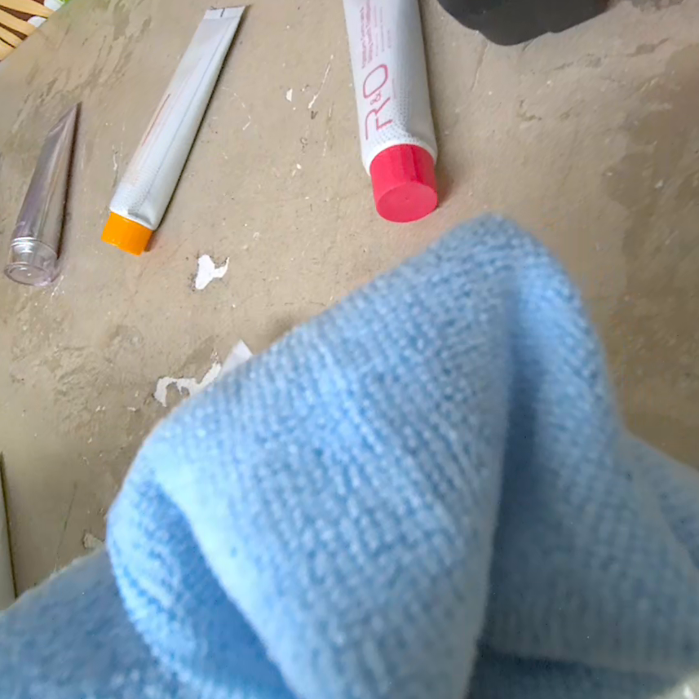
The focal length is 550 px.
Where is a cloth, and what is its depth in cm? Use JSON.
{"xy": [403, 541], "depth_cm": 6.4}
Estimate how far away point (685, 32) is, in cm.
19.9
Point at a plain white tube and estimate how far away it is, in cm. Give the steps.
Location: (148, 182)
Edges: (119, 246), (225, 8)
Size in the image = √((225 - 119)² + (246 - 8)²) = 261 px
Actual size ≈ 17.1 cm
Distance from the camera = focal length · actual size / size in the image = 550 · 17.1 / 261 = 36.0 cm
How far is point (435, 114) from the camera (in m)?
0.26
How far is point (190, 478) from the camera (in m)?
0.08
